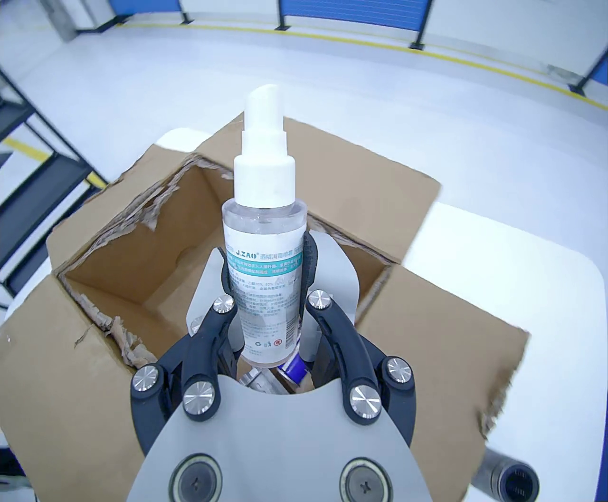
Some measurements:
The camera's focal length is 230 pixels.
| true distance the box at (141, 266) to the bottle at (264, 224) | 0.339 metres |
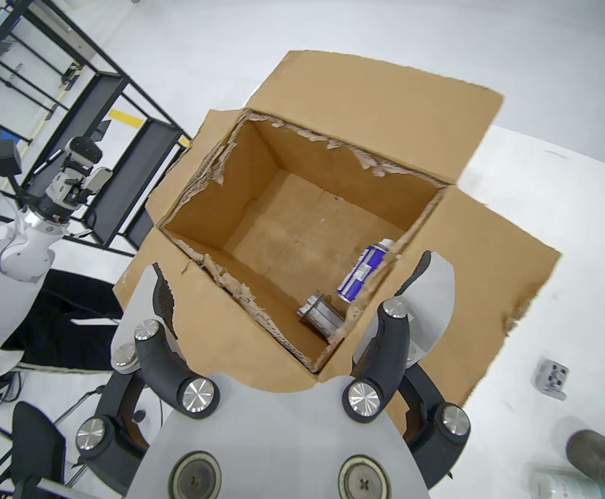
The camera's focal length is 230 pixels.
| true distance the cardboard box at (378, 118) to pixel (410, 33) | 1.662 metres |
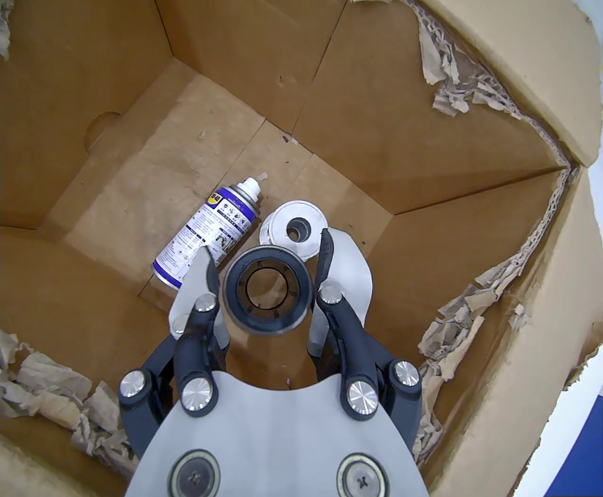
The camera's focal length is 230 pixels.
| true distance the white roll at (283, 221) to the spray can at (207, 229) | 0.060 metres |
